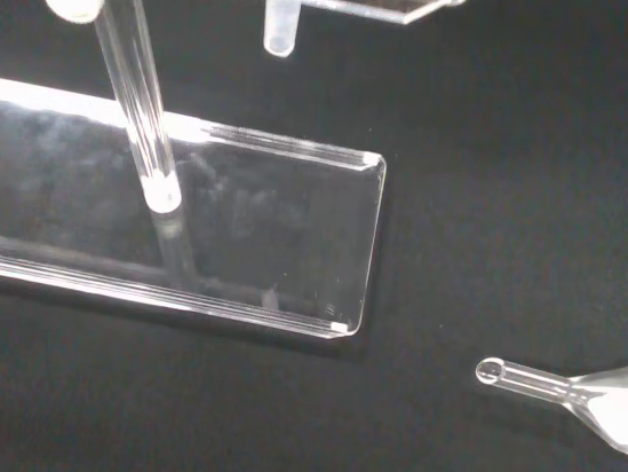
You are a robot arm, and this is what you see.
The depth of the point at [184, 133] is 34.8 centimeters.
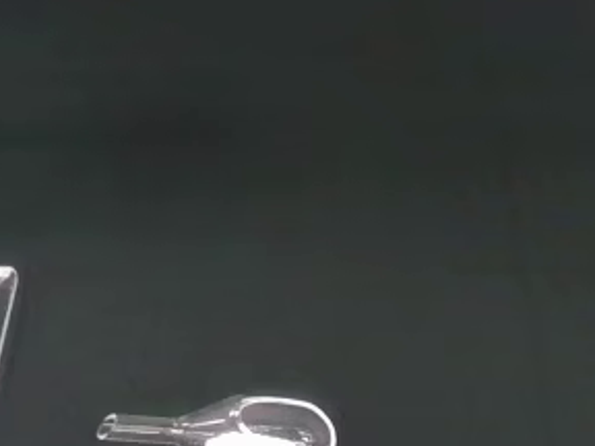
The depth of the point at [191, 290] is 64.7 centimeters.
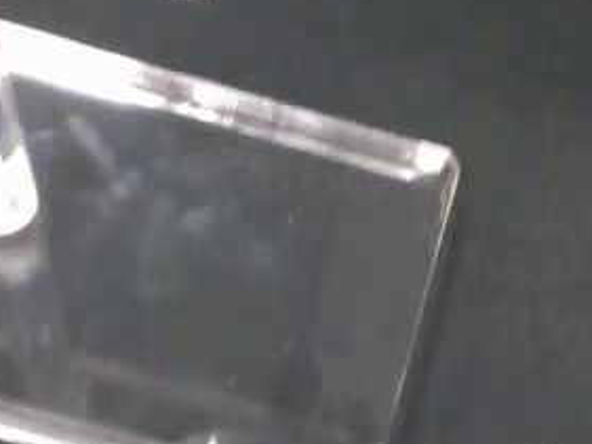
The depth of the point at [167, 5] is 34.8 centimeters.
